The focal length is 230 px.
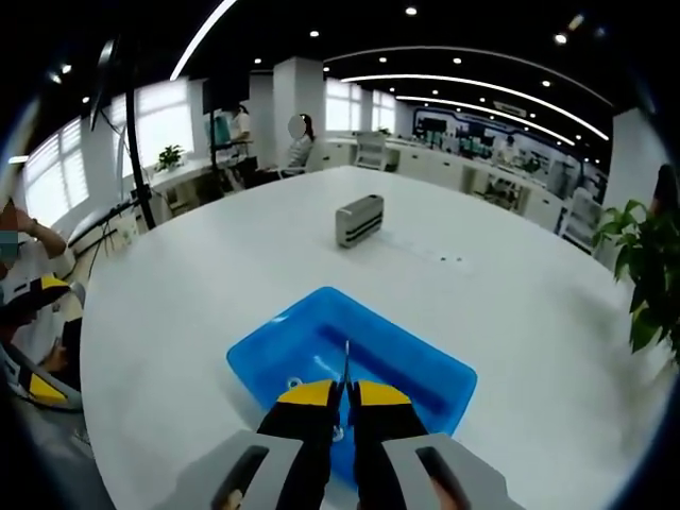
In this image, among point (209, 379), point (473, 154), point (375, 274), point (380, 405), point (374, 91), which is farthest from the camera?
point (374, 91)

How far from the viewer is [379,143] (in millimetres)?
2483

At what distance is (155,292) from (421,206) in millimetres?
647

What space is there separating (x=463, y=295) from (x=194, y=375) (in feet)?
1.173

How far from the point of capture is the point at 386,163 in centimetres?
259.6

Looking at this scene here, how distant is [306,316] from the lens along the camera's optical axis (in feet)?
0.698

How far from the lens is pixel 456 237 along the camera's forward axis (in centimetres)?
44.1

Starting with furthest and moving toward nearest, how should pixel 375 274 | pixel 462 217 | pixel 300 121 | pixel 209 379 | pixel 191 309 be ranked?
pixel 300 121 > pixel 462 217 > pixel 375 274 > pixel 191 309 > pixel 209 379

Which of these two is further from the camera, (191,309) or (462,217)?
(462,217)

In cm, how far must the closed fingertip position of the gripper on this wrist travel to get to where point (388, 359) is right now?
8.5

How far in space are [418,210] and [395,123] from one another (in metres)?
6.303

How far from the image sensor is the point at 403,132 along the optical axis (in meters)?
5.292

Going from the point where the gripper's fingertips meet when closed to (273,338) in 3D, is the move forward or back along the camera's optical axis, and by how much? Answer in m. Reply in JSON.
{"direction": "forward", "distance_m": 0.064}

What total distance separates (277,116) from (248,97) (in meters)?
2.767

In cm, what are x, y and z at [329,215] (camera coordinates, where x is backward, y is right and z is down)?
(-50.8, -2.9, -13.4)

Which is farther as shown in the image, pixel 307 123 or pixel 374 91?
pixel 374 91

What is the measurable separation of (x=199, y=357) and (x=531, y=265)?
612 millimetres

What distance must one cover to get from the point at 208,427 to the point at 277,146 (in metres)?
4.571

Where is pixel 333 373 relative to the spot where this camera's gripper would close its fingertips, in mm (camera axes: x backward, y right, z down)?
(-75, -13, 34)

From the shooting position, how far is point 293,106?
3.079 m

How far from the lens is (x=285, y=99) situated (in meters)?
3.047

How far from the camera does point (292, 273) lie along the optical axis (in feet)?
1.072

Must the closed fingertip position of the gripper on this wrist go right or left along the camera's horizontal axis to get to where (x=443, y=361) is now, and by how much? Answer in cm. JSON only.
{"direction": "right", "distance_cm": 7.7}

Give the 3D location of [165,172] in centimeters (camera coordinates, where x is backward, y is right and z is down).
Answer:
(-189.7, -216.4, -122.8)

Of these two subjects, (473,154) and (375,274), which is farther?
(473,154)

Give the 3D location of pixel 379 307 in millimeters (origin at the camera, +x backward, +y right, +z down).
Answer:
(-275, 46, 43)

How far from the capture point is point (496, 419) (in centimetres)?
14.6
